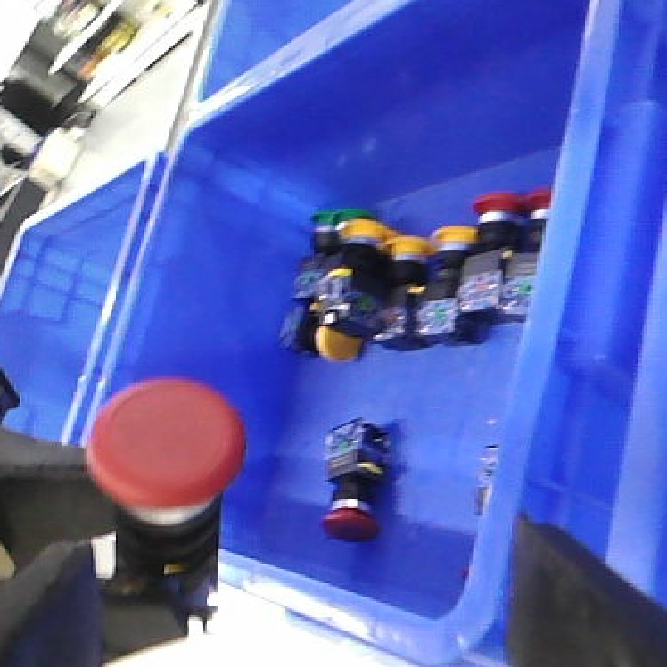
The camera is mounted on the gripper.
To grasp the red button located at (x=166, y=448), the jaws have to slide left.
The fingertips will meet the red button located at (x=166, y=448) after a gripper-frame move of 1.2 inches to the left, 0.9 inches down and 3.5 inches forward.
